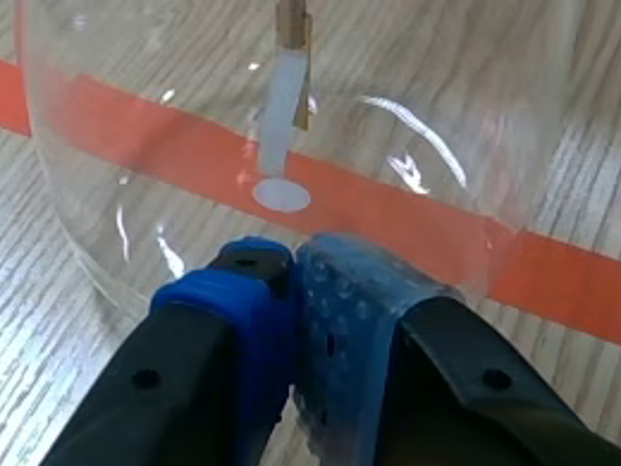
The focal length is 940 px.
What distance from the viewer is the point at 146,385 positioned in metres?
0.107

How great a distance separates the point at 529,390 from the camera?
10.7 centimetres

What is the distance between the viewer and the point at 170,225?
18.9cm

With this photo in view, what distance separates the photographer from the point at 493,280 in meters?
0.191

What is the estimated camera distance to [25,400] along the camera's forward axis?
0.170m

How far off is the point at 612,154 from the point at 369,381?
4.51 inches

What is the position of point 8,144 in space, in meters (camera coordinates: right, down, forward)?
(-0.070, -0.020, 0.212)

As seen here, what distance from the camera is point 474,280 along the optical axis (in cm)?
18.9

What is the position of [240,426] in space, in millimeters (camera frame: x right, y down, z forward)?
(-10, 26, 127)

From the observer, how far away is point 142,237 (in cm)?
18.7

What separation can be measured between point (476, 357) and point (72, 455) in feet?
0.159

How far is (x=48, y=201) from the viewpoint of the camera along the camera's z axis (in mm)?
201

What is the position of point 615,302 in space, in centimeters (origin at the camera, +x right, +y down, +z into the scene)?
(5.9, 1.4, 18.8)

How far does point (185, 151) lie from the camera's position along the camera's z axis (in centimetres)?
20.1
